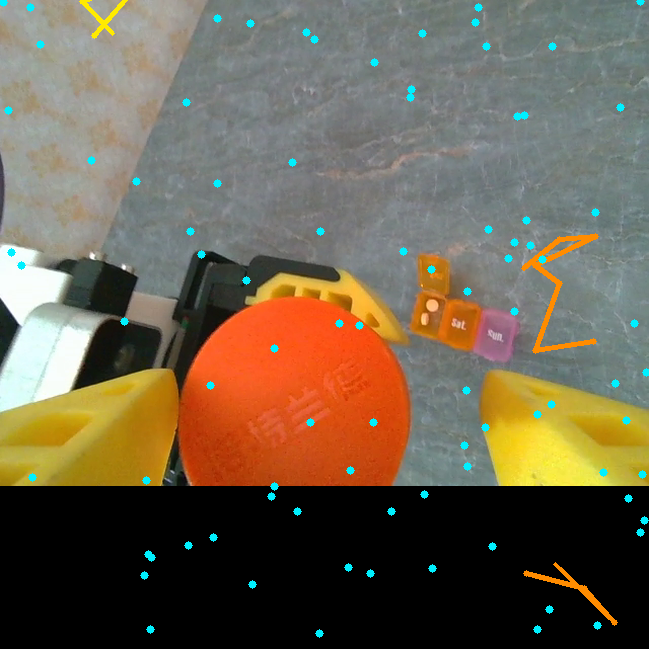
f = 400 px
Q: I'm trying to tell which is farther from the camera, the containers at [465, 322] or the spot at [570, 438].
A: The containers at [465, 322].
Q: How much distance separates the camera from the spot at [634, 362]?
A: 0.294 m.
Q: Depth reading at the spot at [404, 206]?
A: 0.410 m.
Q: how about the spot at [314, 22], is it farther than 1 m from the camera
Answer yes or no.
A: No.
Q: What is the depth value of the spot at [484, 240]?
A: 0.365 m.
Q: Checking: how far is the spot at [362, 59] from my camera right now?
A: 0.475 m.
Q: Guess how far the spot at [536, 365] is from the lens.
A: 0.324 m.
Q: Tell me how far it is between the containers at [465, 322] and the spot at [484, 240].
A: 0.080 m.
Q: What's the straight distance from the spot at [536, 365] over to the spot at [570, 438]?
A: 0.303 m.
